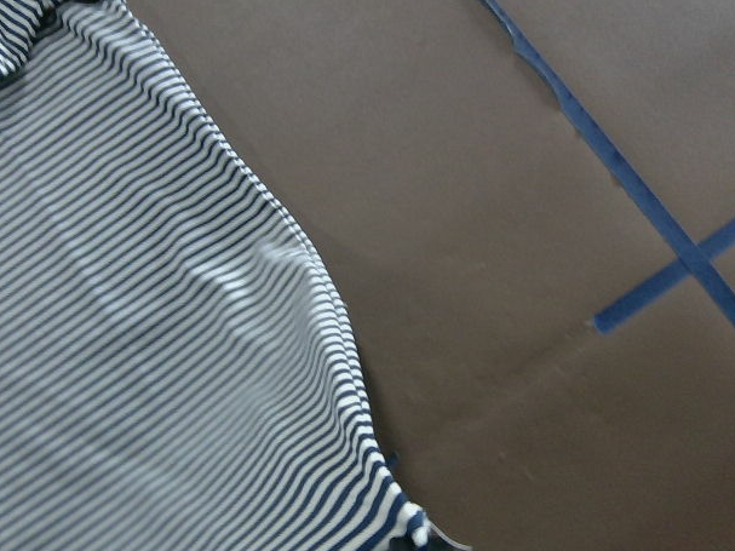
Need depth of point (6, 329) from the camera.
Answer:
I'd estimate 294 mm.
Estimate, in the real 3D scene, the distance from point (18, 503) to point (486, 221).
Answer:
Just about 270 mm.
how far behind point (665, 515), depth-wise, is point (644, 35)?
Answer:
About 42 mm.
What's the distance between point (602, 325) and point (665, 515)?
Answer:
It's about 91 mm.
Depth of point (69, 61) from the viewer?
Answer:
Its depth is about 316 mm.
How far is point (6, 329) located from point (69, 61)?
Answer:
That's roughly 153 mm.
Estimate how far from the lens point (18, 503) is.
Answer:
273 mm.
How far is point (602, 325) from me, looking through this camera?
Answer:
Its depth is about 277 mm.
